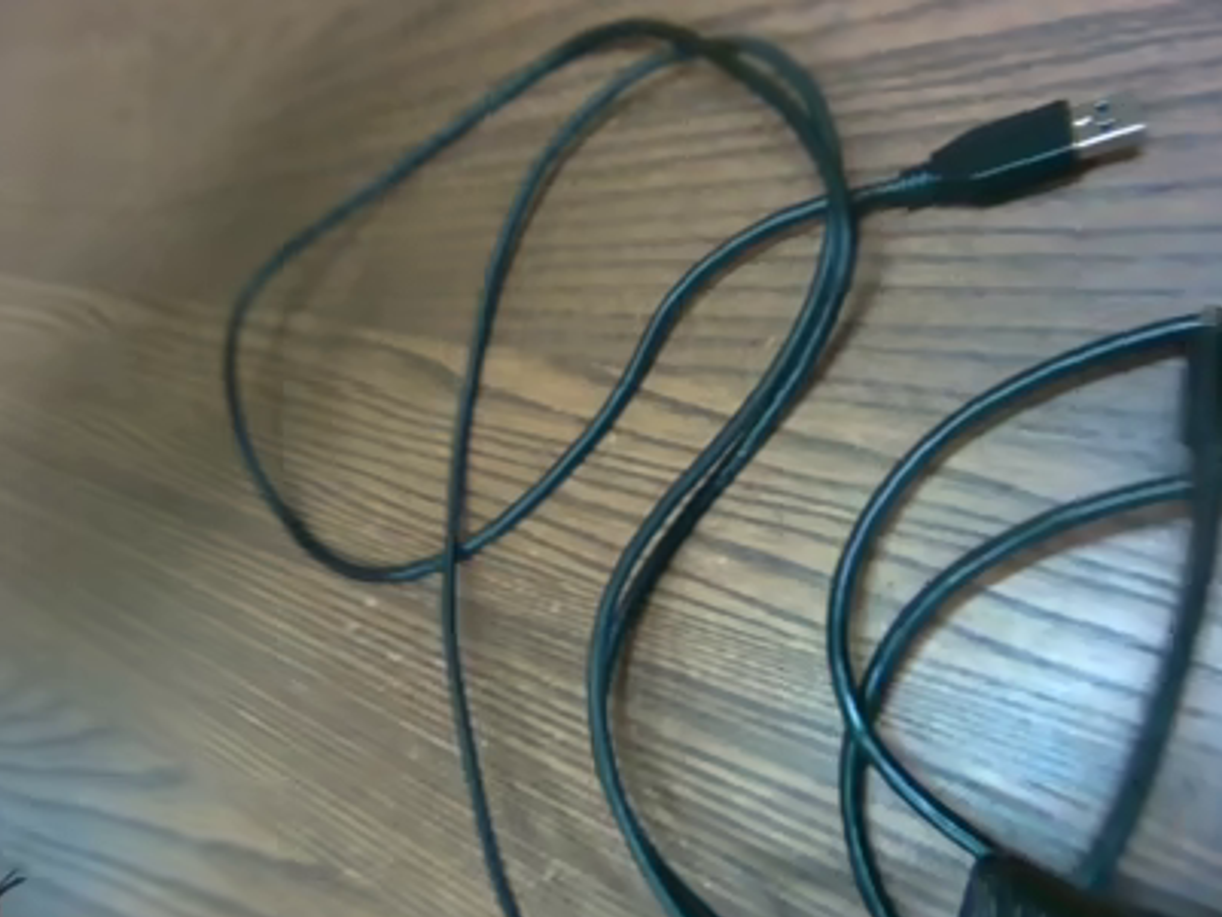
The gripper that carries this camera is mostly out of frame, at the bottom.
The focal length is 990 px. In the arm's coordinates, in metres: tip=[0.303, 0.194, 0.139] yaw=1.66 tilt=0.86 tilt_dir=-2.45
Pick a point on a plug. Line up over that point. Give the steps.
Plug: at (1031, 138)
Going straight down, the gripper lands at: (853, 842)
Error right in the picture ~ 0.052 m
Error up in the picture ~ 0.148 m
Picture right, in the arm's axes = (cos(yaw), sin(yaw)) = (cos(1.66), sin(1.66)) = (-0.089, 0.996)
Picture up, in the arm's axes = (-sin(yaw), cos(yaw)) = (-0.996, -0.089)
Move = error right * picture right + error up * picture up = 0.052 * (-0.089, 0.996) + 0.148 * (-0.996, -0.089) = (-0.152, 0.039) m
Goal = tip + move = (0.303, 0.194) + (-0.152, 0.039) = (0.151, 0.233) m
Length of the move = sqrt((-0.152)**2 + 0.039**2) = 0.157 m
Lined up before moving (within 0.02 m)? 0.157 >= 0.02, so no
